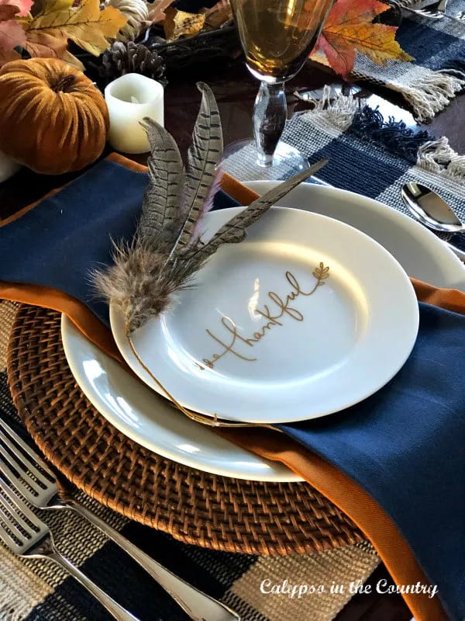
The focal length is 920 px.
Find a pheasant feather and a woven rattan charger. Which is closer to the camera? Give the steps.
Pheasant feather: pixel (177, 220), depth: about 65.4 cm
Woven rattan charger: pixel (153, 473), depth: about 56.0 cm
Compare the depths: 56.0 < 65.4
Answer: woven rattan charger
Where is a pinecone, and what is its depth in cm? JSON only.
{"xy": [132, 62], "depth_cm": 90.4}
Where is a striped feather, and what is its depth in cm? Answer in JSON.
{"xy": [201, 164], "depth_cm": 67.3}
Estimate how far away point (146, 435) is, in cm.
56.0
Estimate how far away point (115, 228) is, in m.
0.675
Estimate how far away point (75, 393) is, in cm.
59.4
